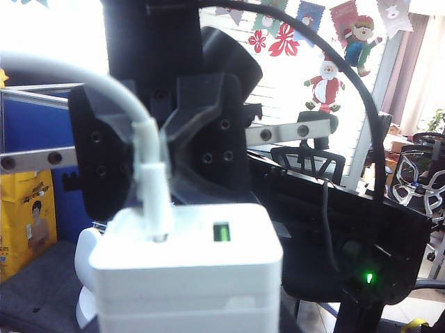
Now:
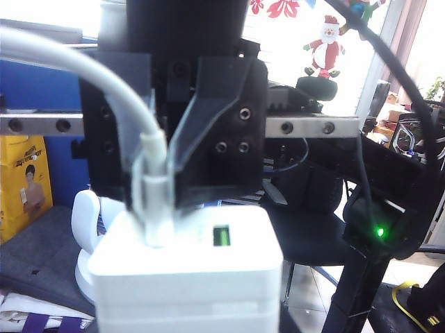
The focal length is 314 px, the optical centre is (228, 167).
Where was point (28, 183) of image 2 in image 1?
[34, 218]
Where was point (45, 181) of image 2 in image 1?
[50, 216]
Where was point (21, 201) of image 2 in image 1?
[26, 236]
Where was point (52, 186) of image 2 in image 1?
[57, 221]
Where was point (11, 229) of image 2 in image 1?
[15, 265]
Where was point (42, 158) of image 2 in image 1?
[49, 194]
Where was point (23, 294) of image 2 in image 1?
[23, 332]
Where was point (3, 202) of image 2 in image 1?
[8, 238]
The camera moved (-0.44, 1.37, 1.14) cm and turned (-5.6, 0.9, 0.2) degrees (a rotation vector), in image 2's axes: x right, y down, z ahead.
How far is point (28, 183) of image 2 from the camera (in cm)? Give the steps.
Match in image 1: (34, 218)
Lens distortion: small
Without the rotation = (34, 218) rotated by (5.6, -0.9, -0.2) degrees = (29, 188)
Disparity in y = 188 - 183 = 5 px, too small to triangulate
Depth ≈ 74.1 cm
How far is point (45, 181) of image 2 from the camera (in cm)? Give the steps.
Match in image 1: (50, 216)
Lens distortion: small
Without the rotation = (50, 216) rotated by (5.6, -0.9, -0.2) degrees = (45, 186)
Disparity in y = 186 - 181 = 5 px, too small to triangulate
Depth ≈ 81.2 cm
